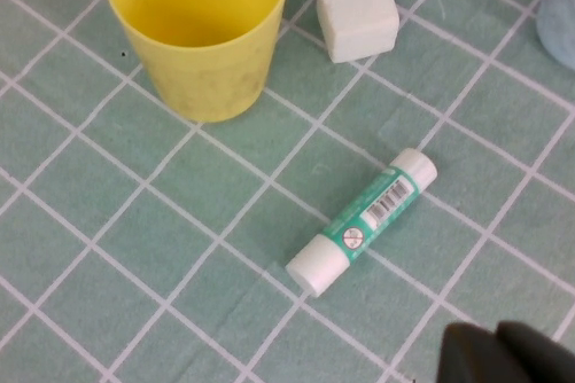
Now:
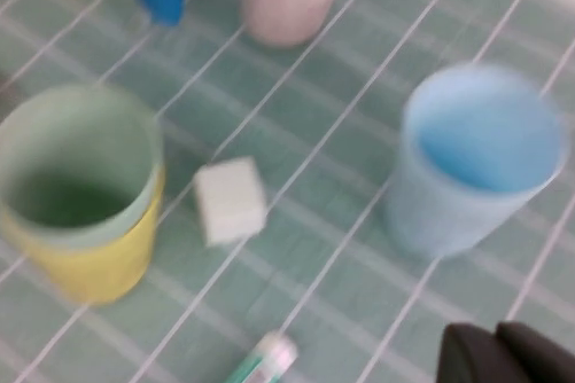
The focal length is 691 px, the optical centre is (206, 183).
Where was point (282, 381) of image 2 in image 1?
[422, 198]
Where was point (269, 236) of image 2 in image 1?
[400, 53]
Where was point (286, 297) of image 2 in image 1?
[423, 115]
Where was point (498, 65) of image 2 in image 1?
out of view
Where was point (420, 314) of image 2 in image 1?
out of view
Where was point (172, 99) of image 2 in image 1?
out of view
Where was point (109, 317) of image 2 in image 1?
[227, 134]
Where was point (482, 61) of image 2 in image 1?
out of view
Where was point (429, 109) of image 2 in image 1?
out of view
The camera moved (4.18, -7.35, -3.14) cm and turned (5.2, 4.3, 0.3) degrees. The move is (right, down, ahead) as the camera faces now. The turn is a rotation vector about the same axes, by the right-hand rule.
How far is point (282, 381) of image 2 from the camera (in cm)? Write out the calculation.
In image 1: (422, 198)
Lens distortion: small
Without the rotation = (422, 198) rotated by (-5.2, -4.3, -0.3) degrees = (368, 259)
Shift in y = 259 - 381 = -122 px
Pixels from centre = 259 - 183 = 76 px
Depth = (focal length * move down - pixels from centre * move ahead) / shift = (691 * (-7.35) - 76 * (-3.14)) / (-122) = (-5078.85 - (-238.64)) / (-122) = -4840.21 / (-122) = 39.7 cm
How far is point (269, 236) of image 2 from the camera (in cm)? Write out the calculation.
In image 1: (400, 53)
Lens distortion: small
Without the rotation = (400, 53) rotated by (-5.2, -4.3, -0.3) degrees = (343, 118)
Shift in y = 118 - 236 = -118 px
Pixels from centre = 118 - 183 = -65 px
Depth = (focal length * move down - pixels from centre * move ahead) / shift = (691 * (-7.35) - (-65) * (-3.14)) / (-118) = (-5078.85 - 204.1) / (-118) = -5282.95 / (-118) = 44.8 cm
